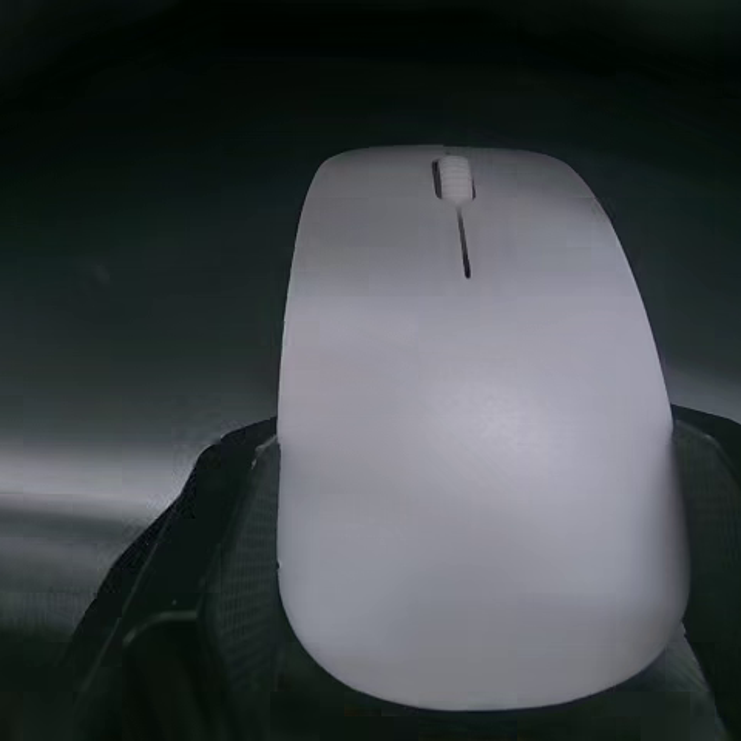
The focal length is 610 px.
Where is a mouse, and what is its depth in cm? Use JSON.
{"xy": [482, 536], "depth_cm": 7.7}
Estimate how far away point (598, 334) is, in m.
0.091
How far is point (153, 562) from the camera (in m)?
0.064
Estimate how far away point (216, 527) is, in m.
0.067
